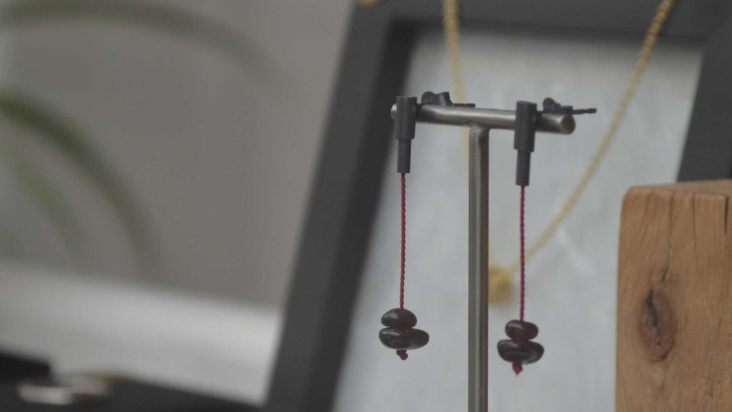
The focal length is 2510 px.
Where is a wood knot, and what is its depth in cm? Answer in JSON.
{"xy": [656, 324], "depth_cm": 47.7}
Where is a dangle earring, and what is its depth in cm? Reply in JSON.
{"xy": [519, 326], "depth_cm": 42.5}
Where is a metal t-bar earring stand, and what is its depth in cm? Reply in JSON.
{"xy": [478, 304], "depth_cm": 43.2}
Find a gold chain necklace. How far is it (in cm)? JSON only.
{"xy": [642, 62], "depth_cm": 54.4}
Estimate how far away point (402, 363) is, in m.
0.584
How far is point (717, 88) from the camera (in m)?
0.521
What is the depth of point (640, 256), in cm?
48.2
